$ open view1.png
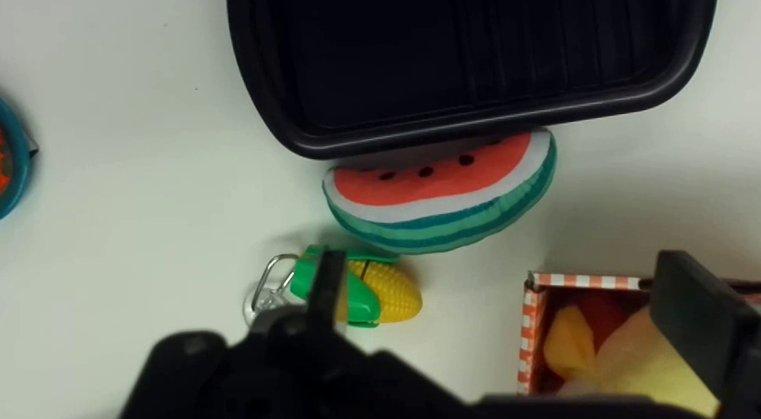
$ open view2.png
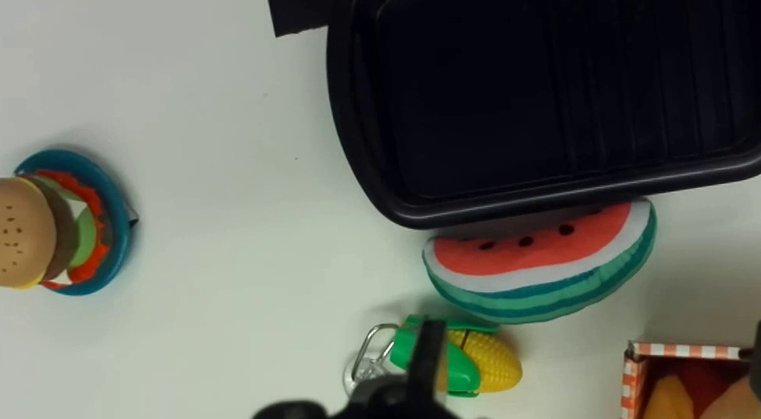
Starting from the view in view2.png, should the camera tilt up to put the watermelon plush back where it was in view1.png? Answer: No.
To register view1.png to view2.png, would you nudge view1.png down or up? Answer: Down.
